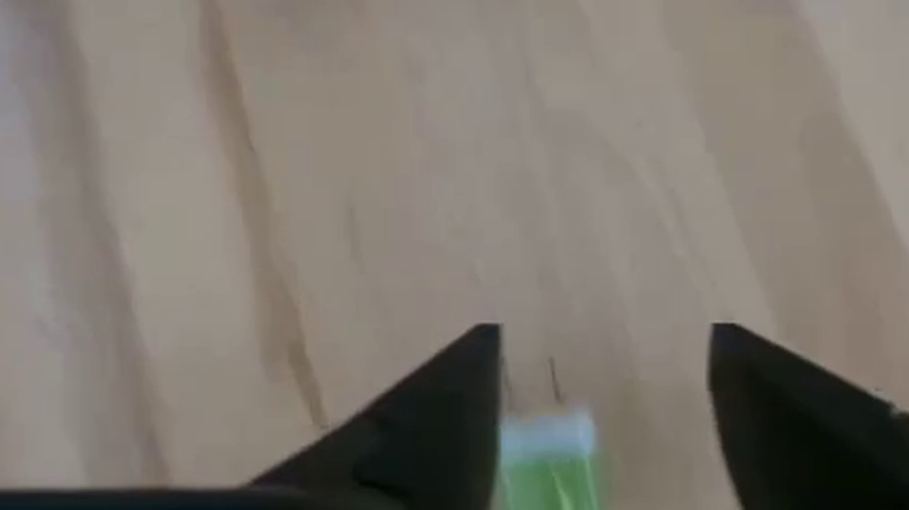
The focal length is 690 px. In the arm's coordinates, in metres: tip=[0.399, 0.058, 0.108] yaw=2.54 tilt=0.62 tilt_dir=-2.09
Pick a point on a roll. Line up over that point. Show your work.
Roll: pixel (546, 483)
Spot straight below the gripper: (591, 380)
Gap right in the picture ≈ -0.013 m
Gap up in the picture ≈ -0.030 m
Picture right, in the arm's axes = (cos(yaw), sin(yaw)) = (cos(2.54), sin(2.54)) = (-0.824, 0.566)
Picture up, in the arm's axes = (-sin(yaw), cos(yaw)) = (-0.566, -0.824)
Move = gap right × picture right + gap up × picture up = -0.013 × (-0.824, 0.566) + (-0.030) × (-0.566, -0.824) = (0.028, 0.017) m
Goal = tip + move = (0.399, 0.058) + (0.028, 0.017) = (0.427, 0.075) m
Distance to move = √(0.028² + 0.017²) = 0.033 m
Lined up before moving (within 0.02 m)? 0.033 ≥ 0.02, so no
